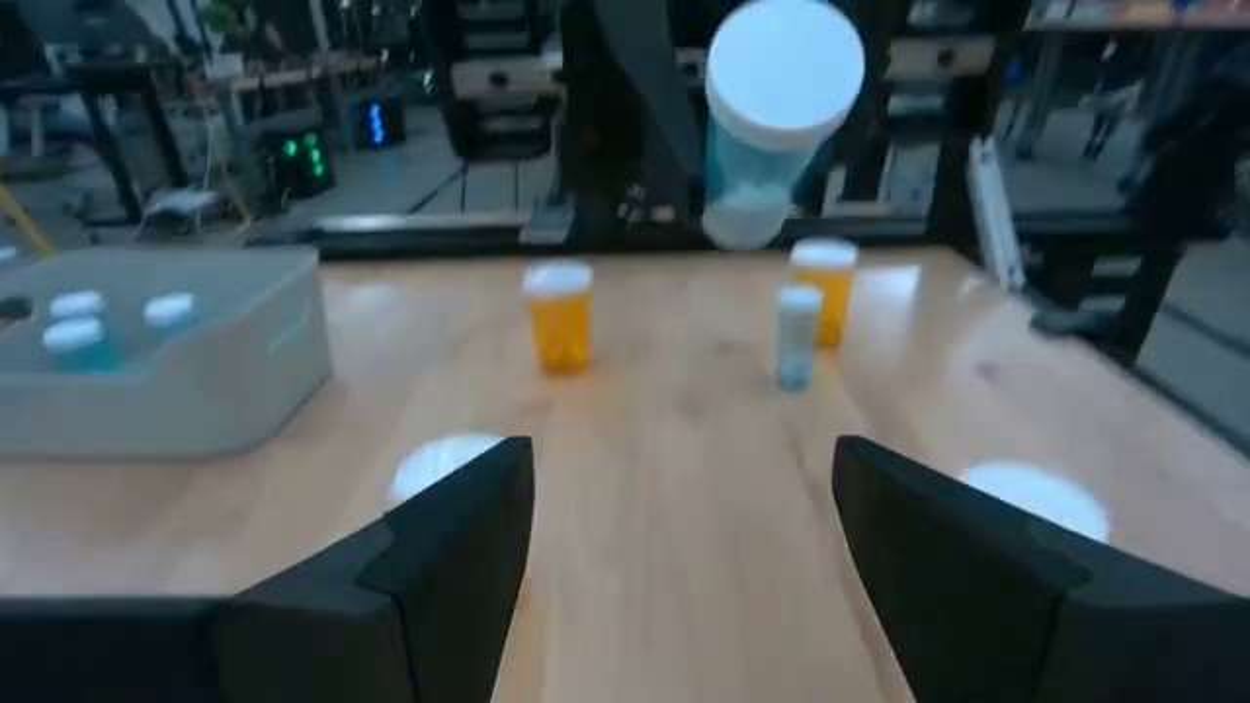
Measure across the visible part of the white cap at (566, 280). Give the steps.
Real span ~ 4.6 cm
Edges: (524, 280), (592, 280)
Span in pixels = 592 - 524 = 68 px
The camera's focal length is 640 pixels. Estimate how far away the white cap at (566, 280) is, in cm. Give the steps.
Distance from the camera = focal length * real span / span in pixels = 640 * 4.6 / 68 = 43.3 cm
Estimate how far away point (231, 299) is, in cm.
43.7
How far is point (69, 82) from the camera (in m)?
3.256
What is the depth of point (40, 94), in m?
3.251
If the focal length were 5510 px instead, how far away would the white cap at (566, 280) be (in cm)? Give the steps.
Distance from the camera = focal length * real span / span in pixels = 5510 * 4.6 / 68 = 372.7 cm
